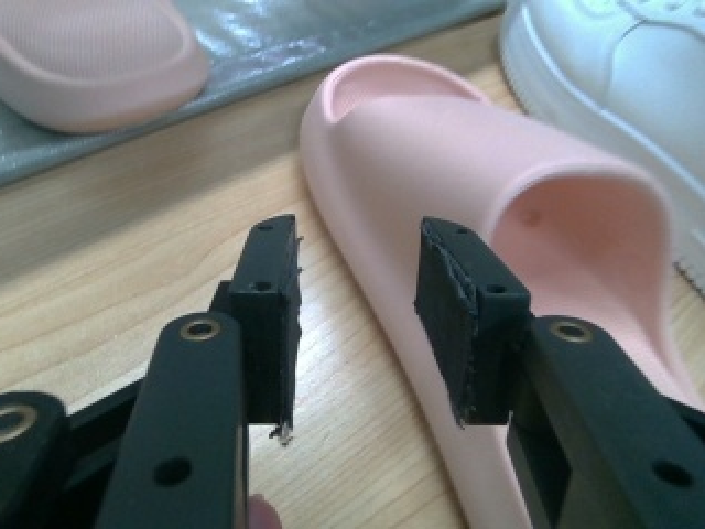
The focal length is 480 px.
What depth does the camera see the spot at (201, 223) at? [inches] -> 7.8
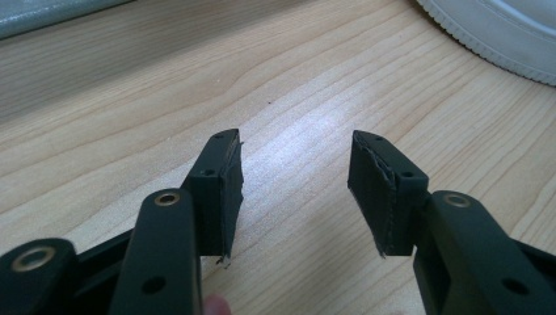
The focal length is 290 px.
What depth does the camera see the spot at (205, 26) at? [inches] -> 6.1
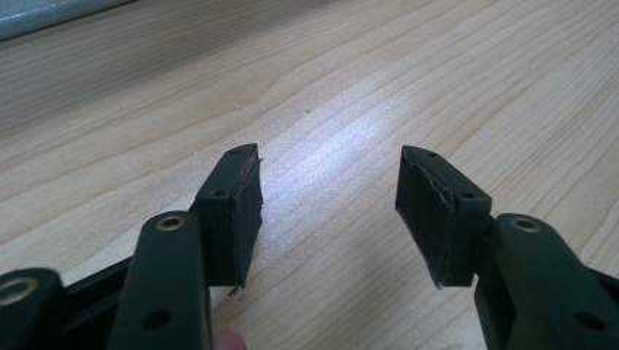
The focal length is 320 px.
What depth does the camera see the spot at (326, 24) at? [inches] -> 6.5
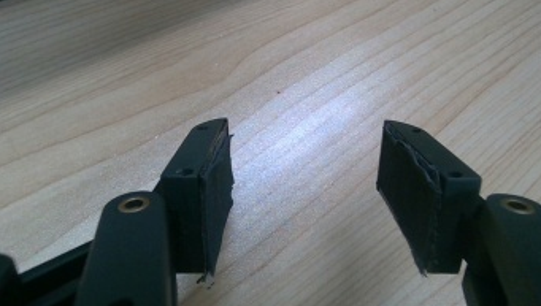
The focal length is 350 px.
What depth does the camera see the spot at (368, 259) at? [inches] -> 4.6
